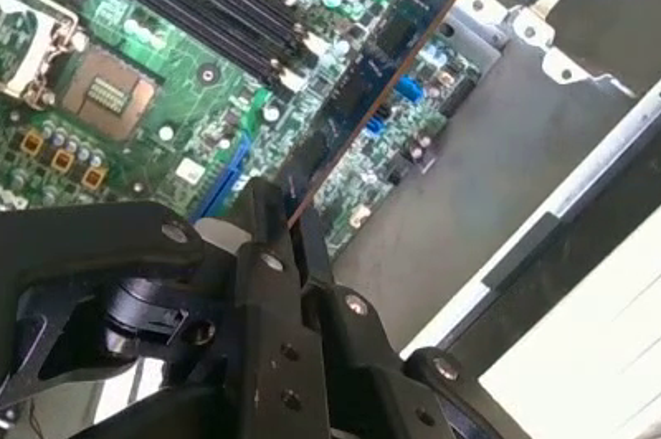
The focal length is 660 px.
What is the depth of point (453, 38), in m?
0.337
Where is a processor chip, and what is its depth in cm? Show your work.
Pixel: (109, 94)
Opposite edges: (74, 74), (142, 115)
Span in pixels = √((142 - 74)² + (115 - 74)²) = 79 px
Real span ≈ 4.0 cm
Distance from the camera = focal length · real span / span in pixels = 660 · 4.0 / 79 = 33.4 cm
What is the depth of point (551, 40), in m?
0.190
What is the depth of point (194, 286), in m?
0.110
